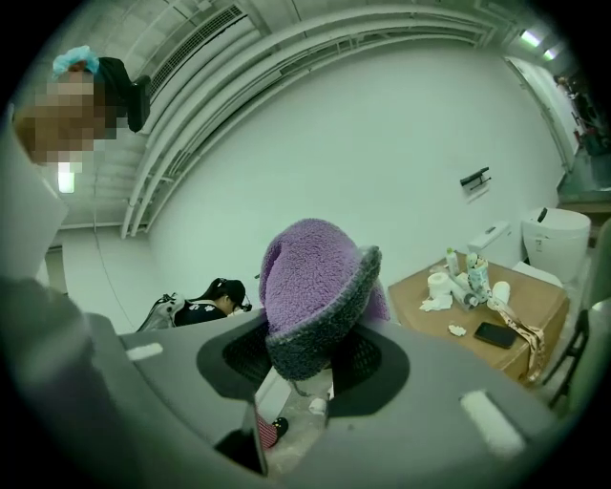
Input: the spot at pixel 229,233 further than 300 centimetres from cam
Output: No
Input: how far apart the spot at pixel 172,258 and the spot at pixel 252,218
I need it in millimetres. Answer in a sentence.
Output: In the real scene, the spot at pixel 172,258 and the spot at pixel 252,218 are separated by 1637 millimetres, point to point.
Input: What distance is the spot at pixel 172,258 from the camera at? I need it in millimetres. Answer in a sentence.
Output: The distance from the camera to the spot at pixel 172,258 is 1674 millimetres.
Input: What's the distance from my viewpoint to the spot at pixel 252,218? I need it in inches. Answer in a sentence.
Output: The spot at pixel 252,218 is at a depth of 46.7 inches.
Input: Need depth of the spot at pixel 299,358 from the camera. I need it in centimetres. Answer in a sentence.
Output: The depth of the spot at pixel 299,358 is 7.2 centimetres.
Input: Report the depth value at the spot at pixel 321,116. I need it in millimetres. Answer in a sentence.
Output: Along the camera's viewing axis, the spot at pixel 321,116 is 937 millimetres out.
